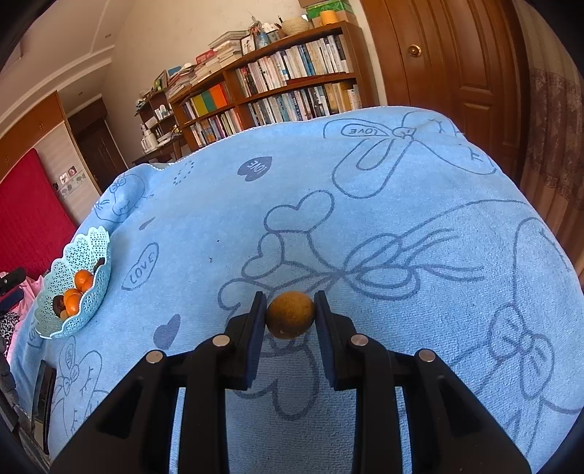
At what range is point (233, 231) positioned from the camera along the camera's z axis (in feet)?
0.80

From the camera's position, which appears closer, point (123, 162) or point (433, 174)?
point (433, 174)

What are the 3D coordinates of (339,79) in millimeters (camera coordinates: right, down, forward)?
(227, -745, 826)

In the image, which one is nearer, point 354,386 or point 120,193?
point 354,386

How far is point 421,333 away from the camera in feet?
0.38

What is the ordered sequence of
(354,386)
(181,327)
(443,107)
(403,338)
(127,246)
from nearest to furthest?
(354,386)
(403,338)
(181,327)
(127,246)
(443,107)

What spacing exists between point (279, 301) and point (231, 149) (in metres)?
0.40

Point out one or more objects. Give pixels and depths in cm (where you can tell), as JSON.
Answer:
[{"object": "round yellow-brown fruit", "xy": [290, 315], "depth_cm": 10.8}, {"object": "basket", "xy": [88, 248]}]

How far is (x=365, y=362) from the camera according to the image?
6.6cm

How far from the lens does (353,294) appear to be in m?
0.15

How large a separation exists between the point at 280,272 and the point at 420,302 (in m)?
0.11

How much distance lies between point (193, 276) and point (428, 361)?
0.699 feet

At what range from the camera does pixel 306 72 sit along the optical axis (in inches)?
36.47

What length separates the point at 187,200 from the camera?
348mm

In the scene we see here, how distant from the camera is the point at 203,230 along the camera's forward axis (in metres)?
0.26

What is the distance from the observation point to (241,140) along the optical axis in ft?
1.44

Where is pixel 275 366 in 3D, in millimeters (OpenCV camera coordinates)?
(-9, 81, 129)

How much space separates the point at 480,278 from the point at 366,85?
1074mm
